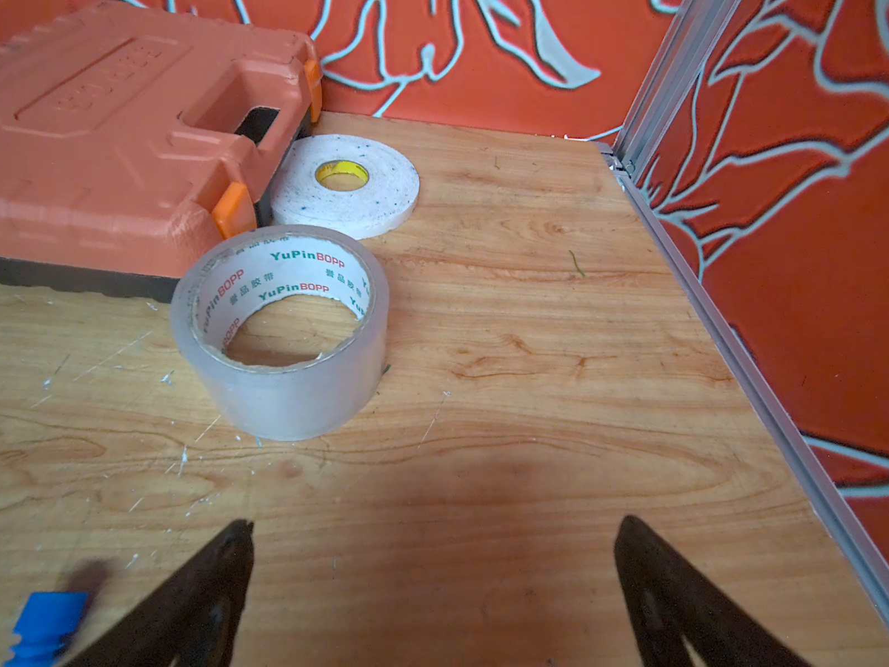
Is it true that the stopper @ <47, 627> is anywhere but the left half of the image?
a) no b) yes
a
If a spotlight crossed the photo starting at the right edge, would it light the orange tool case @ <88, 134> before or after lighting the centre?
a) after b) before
a
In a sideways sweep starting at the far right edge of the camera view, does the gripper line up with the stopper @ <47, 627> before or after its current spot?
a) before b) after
b
